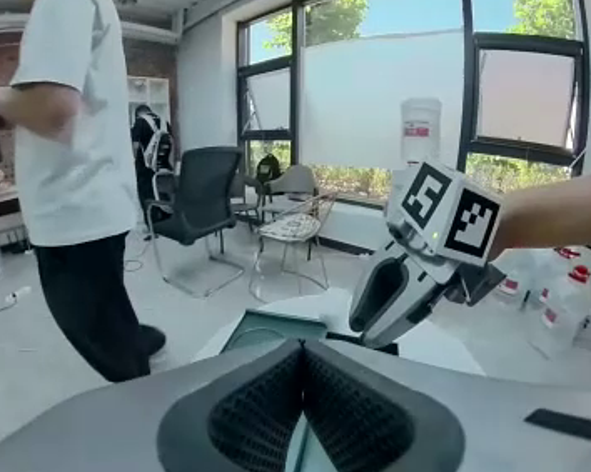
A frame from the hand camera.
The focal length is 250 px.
How far away does the spot at 319,167 sit from the point where this was shot? Use cm. Return JSON.
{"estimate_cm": 343}
What's the z-distance of the spot at 511,105 from the camera? Use cm. Return JSON.
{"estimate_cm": 185}
How far from the camera would you say the spot at 257,256 is? Use cm. Return JSON.
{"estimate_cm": 267}
